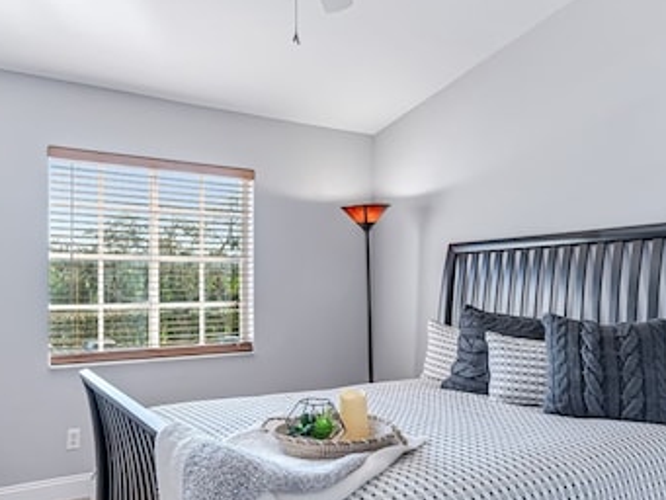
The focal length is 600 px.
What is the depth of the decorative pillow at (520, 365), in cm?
277.7
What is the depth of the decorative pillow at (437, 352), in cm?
343.6
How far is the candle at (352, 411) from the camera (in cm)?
192.5
